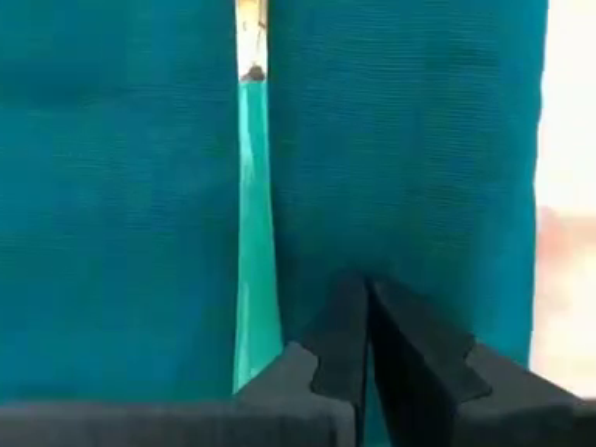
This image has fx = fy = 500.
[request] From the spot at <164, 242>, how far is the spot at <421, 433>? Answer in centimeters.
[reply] 6.4cm.
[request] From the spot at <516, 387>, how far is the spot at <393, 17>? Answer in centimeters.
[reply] 7.2cm.
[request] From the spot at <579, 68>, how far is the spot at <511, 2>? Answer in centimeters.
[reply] 2.0cm.
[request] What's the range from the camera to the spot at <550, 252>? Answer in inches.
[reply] 4.1in.
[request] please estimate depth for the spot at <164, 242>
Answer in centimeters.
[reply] 10.8cm.
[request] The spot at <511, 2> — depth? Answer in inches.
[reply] 3.8in.
